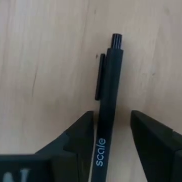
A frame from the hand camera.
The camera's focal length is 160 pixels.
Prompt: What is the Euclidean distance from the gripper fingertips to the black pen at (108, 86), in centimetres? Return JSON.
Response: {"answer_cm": 2.4}

